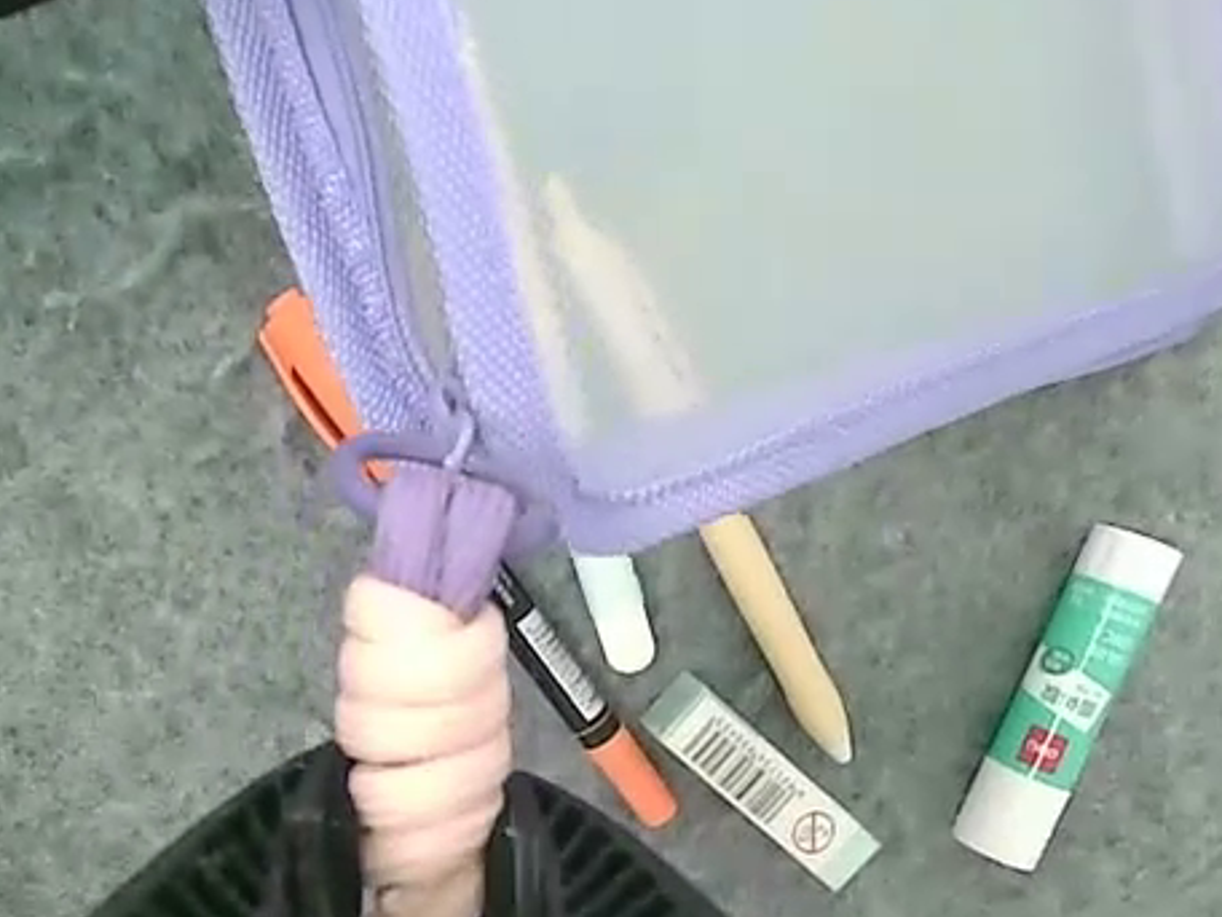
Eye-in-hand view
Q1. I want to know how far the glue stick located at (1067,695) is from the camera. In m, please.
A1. 0.278 metres

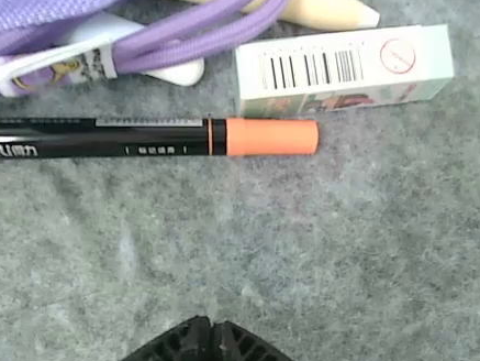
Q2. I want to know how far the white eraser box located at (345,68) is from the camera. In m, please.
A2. 0.136 metres

